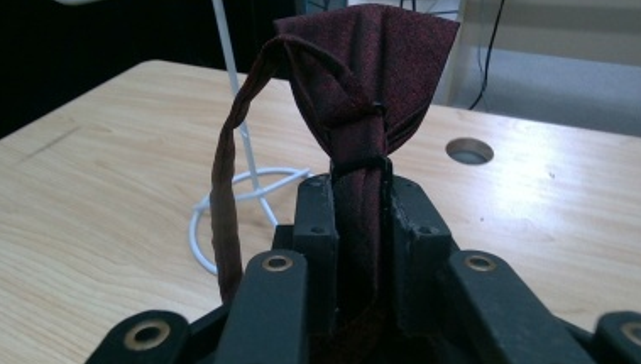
(1) I'm trying to tell which is farther from the camera, the point at (202, 165) or the point at (472, 46).
Solution: point at (472, 46)
(2) How far from the point at (518, 175) is the point at (38, 330)? Give it in mm. A rough figure will do. Digits only.
Solution: 424
(3) distance from camera to the point at (38, 330)? Give it in mm. A rough figure will do. Digits only.
Solution: 266
(4) Give the depth of the point at (518, 175) relative to the camera. Give it in mm. A rough figure will do. Digits only.
Solution: 356
(5) What distance is there between the point at (49, 197) and the point at (164, 242)? Give it in mm. A rough figure will do. Digits only.
Solution: 161
